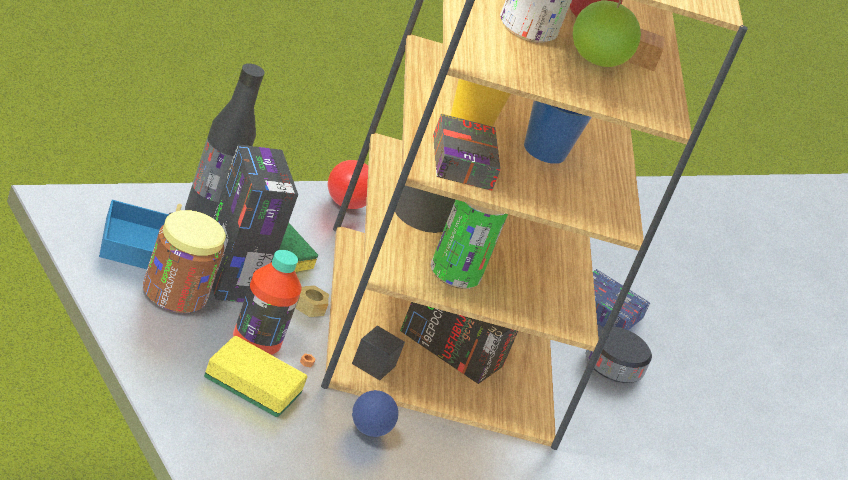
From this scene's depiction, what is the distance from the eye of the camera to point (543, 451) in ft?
10.051

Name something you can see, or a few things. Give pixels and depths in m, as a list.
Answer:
- cup [553, 132]: 2.968 m
- tray [130, 234]: 3.158 m

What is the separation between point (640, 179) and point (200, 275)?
3.049ft

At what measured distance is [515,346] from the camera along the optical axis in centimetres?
322.1

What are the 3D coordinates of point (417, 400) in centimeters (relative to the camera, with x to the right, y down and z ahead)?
(-0.8, 20.2, 305.4)

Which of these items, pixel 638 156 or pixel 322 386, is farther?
pixel 638 156

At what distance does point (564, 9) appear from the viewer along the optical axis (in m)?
2.884

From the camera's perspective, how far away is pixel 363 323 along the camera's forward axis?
3153 mm

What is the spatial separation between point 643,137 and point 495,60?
2412mm

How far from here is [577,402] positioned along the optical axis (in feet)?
9.950

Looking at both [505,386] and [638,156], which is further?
[638,156]

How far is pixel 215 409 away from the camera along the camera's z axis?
2922 millimetres

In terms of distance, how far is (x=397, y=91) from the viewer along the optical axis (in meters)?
5.036

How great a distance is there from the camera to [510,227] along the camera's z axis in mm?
3155

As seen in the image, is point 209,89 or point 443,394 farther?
point 209,89

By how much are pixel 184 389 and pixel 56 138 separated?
5.387 ft

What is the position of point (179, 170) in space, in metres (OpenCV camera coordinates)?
(-0.456, -0.130, 4.530)

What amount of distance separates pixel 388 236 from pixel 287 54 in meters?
2.020
